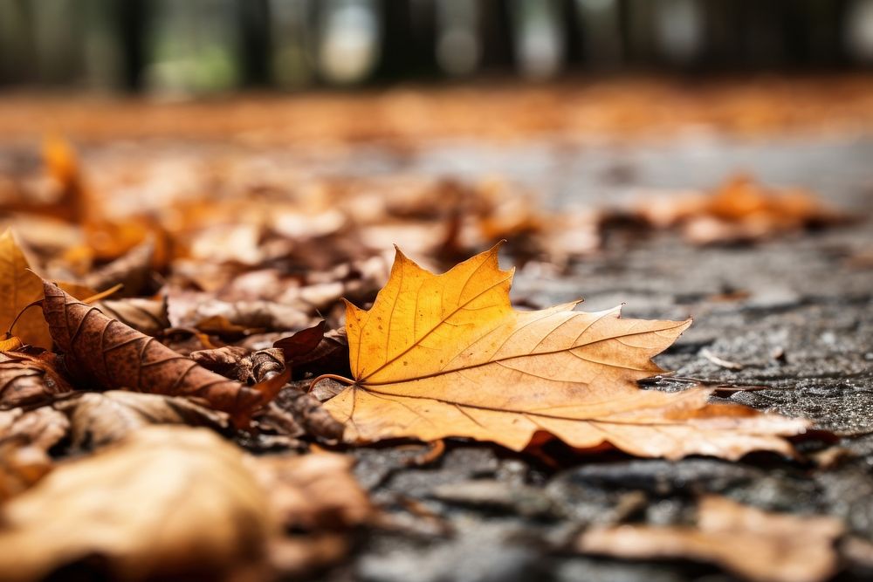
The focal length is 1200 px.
Operator: Estimate the distance between the camera and the yellow maple leaf located at [525, 373]. Answer in a sentence.
Robot: The camera is 33.7 cm from the yellow maple leaf located at [525, 373].
